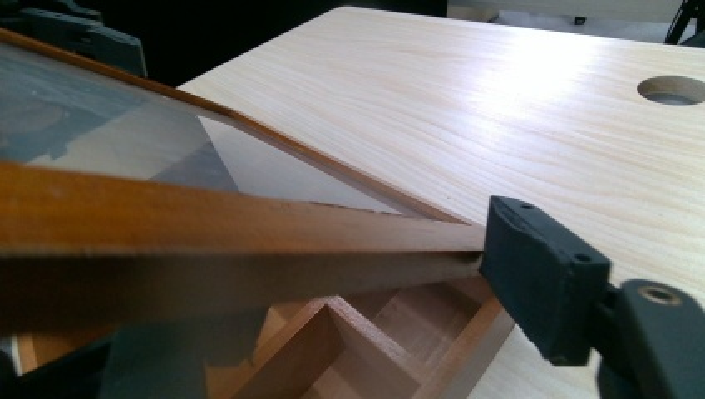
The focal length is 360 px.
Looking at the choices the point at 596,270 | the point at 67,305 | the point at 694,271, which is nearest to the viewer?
the point at 67,305

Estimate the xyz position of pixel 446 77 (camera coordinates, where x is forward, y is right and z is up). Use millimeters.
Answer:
(408, 107, 138)

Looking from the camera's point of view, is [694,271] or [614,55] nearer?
[694,271]

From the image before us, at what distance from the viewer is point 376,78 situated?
0.441m

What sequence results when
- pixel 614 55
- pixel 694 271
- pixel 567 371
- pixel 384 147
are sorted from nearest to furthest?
pixel 567 371, pixel 694 271, pixel 384 147, pixel 614 55

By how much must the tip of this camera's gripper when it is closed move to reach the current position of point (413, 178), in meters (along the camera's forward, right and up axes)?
(0.188, 0.042, 0.023)

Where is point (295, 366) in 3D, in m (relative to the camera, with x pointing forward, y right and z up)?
(0.183, -0.029, -0.085)

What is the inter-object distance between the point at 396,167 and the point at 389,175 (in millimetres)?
12

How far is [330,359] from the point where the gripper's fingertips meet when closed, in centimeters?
12.1

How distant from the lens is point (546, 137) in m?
0.302

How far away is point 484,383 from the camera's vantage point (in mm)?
181

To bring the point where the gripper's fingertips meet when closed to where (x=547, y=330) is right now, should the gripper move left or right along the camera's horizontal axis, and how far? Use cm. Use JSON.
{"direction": "right", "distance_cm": 3.1}

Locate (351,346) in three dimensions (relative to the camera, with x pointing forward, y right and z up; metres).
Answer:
(0.196, 0.000, -0.080)

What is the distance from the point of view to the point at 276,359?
173 millimetres

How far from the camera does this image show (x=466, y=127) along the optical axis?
334 mm

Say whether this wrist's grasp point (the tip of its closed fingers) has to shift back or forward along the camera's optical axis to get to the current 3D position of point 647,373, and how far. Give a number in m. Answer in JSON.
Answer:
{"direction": "back", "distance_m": 0.063}

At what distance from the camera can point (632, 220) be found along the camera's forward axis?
9.03 inches

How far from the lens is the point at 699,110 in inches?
11.29

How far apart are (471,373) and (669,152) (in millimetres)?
231

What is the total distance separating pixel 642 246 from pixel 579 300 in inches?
7.77

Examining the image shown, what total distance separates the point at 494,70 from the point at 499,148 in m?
0.139

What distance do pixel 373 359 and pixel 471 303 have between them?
6.7 cm

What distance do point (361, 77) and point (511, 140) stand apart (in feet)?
0.708

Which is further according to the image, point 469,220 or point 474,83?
point 474,83

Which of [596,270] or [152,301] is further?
[596,270]

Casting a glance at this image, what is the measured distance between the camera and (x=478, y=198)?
270 millimetres

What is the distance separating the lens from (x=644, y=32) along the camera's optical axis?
4.805ft
